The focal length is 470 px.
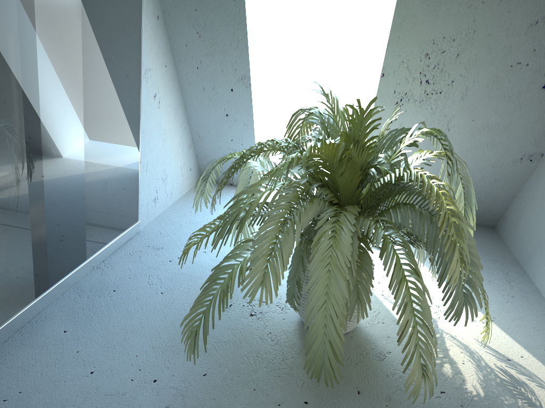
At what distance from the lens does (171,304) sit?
72.2 inches

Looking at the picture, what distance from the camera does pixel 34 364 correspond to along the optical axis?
1443mm

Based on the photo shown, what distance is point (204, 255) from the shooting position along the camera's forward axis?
2.26 metres

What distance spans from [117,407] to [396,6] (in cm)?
184

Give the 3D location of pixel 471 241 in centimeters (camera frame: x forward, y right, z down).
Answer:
(137, 58, 11)

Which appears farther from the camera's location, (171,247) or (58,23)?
(171,247)

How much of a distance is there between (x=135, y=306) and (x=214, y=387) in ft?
1.72

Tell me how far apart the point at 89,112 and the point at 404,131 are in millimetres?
1172

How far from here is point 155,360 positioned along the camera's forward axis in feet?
4.98

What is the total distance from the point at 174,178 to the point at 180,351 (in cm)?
144

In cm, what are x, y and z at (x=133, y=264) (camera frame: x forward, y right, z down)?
(210, -62, 27)

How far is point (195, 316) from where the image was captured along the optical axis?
4.41ft

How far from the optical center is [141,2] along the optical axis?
207 centimetres

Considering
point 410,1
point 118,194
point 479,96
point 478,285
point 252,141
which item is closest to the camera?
point 478,285

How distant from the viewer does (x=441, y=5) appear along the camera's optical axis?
1.96 metres

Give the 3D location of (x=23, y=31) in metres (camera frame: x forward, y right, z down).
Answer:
(1.38, -0.73, -0.51)

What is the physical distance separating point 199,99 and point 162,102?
31cm

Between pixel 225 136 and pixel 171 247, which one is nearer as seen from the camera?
pixel 171 247

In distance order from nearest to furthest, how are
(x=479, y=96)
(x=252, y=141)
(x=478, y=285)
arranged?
1. (x=478, y=285)
2. (x=479, y=96)
3. (x=252, y=141)

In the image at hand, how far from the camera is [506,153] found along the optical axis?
2559 mm

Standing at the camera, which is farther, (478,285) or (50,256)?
(50,256)

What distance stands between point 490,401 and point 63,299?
154 cm

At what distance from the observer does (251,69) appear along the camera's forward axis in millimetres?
2490
